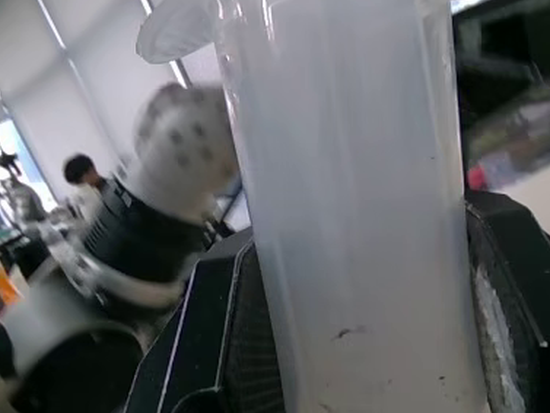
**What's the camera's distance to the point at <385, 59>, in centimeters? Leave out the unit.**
7.6

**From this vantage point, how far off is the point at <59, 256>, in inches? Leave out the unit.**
12.4

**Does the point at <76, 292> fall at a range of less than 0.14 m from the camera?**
no

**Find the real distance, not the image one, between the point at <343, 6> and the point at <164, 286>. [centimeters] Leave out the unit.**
25.7

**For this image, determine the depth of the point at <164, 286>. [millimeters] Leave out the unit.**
313

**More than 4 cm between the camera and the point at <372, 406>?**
yes

